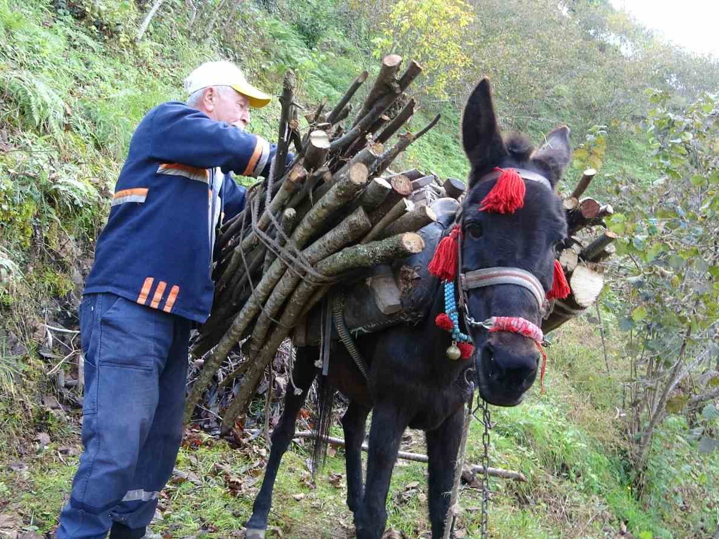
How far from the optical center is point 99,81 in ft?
22.4

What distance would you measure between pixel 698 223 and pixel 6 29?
6.81m

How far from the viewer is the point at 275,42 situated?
1245 centimetres

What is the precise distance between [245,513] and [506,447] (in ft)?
8.73

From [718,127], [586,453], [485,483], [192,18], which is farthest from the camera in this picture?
[192,18]

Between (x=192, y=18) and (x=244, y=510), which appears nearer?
(x=244, y=510)

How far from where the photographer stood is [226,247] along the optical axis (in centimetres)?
382

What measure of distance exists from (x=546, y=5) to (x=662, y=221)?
18.7 m

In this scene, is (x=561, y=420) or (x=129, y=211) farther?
(x=561, y=420)

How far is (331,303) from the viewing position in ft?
10.4

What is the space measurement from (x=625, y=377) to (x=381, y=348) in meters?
5.30

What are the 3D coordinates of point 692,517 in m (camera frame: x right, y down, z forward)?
(3.43, 2.56, 5.81)

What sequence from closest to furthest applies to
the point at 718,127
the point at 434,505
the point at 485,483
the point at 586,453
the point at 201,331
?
the point at 485,483, the point at 434,505, the point at 201,331, the point at 718,127, the point at 586,453

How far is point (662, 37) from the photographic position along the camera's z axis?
27.6 meters

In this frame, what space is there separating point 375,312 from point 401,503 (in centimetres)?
259

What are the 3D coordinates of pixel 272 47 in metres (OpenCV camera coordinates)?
(-1.78, -4.58, 12.16)

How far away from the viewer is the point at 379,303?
8.99ft

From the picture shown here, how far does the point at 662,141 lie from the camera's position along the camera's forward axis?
513 cm

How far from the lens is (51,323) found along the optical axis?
4698mm

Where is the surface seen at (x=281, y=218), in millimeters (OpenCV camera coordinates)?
(-419, -274, 3194)

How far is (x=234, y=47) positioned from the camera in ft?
36.0

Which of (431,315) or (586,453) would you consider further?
(586,453)

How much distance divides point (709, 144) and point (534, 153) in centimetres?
276
